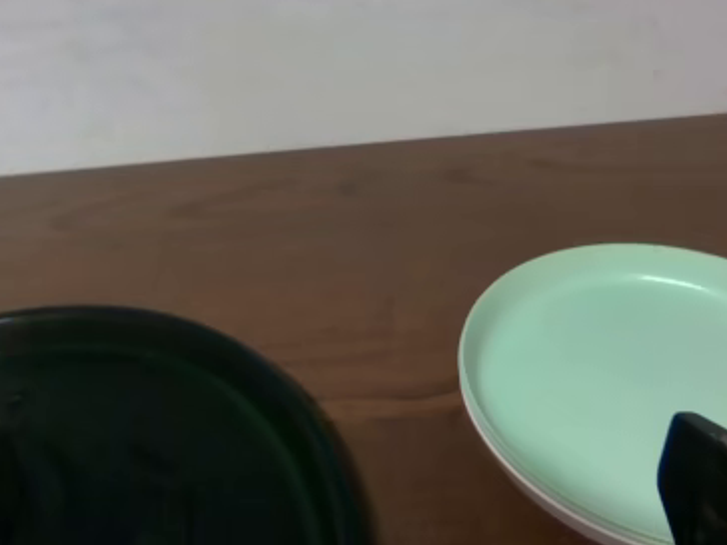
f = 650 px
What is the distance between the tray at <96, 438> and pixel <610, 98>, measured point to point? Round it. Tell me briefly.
Looks like 52 centimetres.
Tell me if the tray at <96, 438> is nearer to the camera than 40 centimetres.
yes
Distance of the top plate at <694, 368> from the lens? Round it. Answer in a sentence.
That's 33 centimetres.
